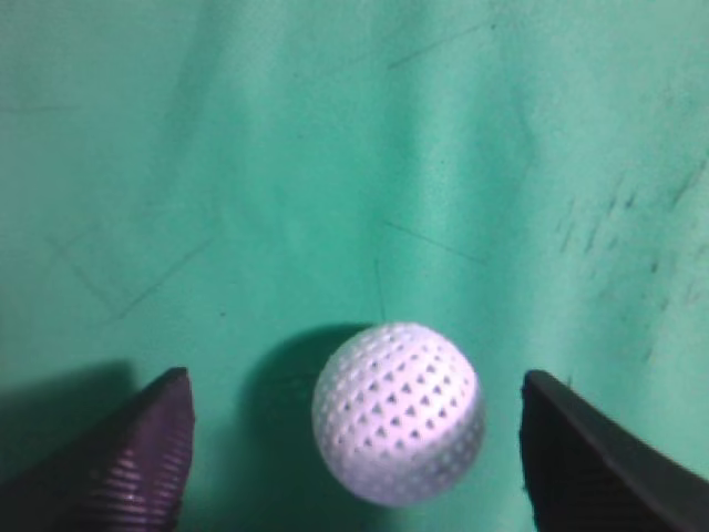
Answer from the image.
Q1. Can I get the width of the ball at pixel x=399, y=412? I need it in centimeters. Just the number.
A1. 3.8

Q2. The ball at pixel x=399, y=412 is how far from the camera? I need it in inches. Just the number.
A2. 4.5

